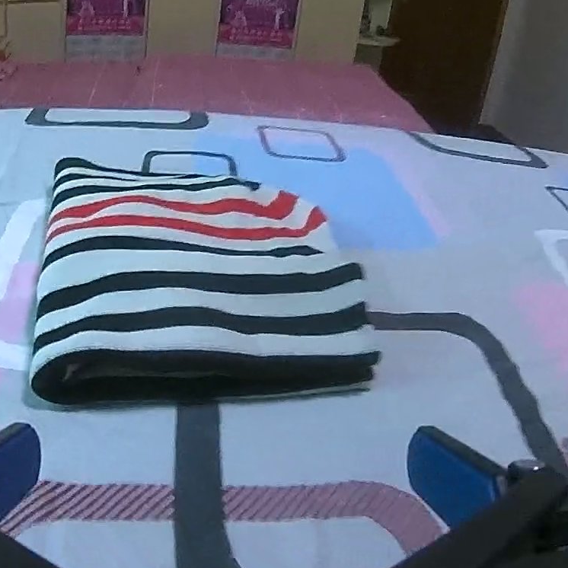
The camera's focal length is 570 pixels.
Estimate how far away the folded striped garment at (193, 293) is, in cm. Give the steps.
Physical span ≈ 22.2 cm
Edge pixels: (37, 278), (367, 311)
Span in the image = sqrt((367 - 37)^2 + (311 - 278)^2) = 332 px
Depth = focal length * physical span / span in the image = 570 * 22.2 / 332 = 38.1 cm
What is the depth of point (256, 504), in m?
0.283
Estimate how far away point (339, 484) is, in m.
0.299
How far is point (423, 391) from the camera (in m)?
0.371
